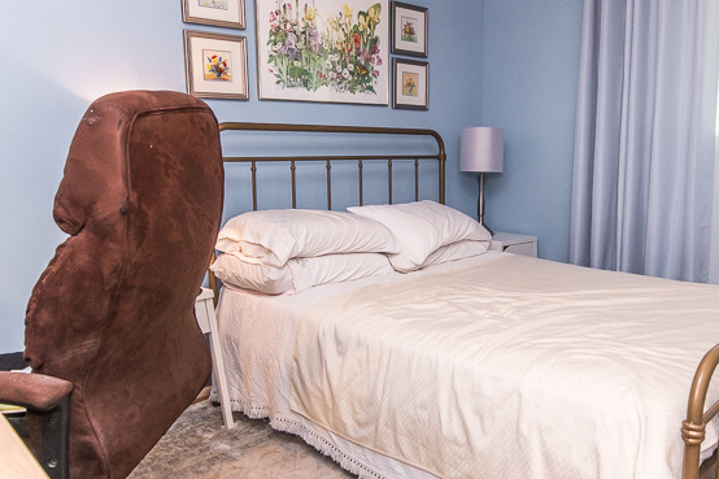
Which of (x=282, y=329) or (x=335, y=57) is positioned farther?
(x=335, y=57)

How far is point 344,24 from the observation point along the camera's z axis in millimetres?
3495

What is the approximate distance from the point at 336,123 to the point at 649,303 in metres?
1.97

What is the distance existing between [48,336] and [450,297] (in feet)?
4.99

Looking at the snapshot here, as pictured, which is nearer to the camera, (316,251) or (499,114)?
(316,251)

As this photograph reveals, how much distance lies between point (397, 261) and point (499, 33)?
2059mm

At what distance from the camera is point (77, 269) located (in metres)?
1.31

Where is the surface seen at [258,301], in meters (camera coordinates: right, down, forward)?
(-0.40, 0.26, 2.73)

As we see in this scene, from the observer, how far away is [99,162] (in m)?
1.29

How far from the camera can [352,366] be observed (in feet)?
7.33

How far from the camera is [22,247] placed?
8.83ft

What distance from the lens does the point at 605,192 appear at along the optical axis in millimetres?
3521

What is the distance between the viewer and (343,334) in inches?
90.2

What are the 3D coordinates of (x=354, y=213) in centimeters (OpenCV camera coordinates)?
(0, -14, 328)

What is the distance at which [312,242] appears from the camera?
277cm

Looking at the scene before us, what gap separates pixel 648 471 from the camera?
1428mm

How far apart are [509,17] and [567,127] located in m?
0.88

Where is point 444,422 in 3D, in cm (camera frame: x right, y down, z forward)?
(27, 56, 190)

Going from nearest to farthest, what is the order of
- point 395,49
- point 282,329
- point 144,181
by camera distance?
1. point 144,181
2. point 282,329
3. point 395,49

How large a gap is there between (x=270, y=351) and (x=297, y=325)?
0.67ft

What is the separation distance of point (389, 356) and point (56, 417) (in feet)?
3.34

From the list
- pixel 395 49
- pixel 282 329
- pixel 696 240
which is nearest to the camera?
pixel 282 329

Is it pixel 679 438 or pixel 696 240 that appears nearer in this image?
pixel 679 438
